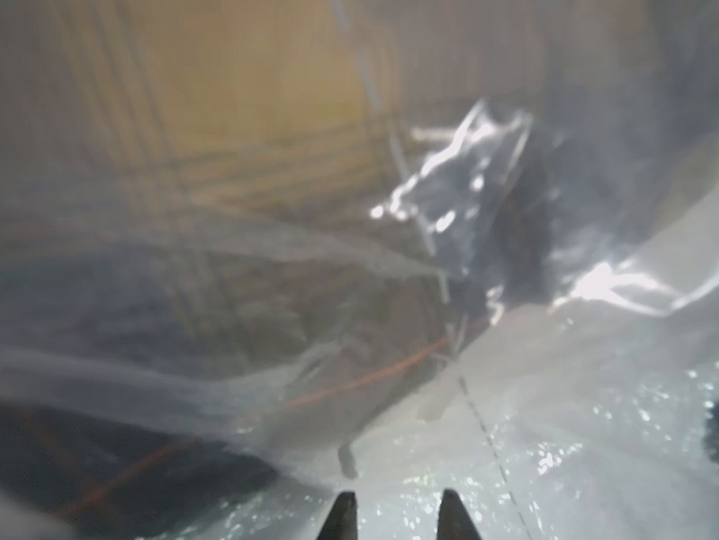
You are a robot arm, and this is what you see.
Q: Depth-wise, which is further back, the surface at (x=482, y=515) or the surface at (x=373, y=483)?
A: Looks like the surface at (x=482, y=515).
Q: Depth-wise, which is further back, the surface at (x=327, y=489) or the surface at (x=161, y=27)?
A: Looks like the surface at (x=327, y=489).
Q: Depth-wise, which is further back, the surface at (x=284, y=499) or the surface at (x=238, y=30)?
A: Looks like the surface at (x=284, y=499).
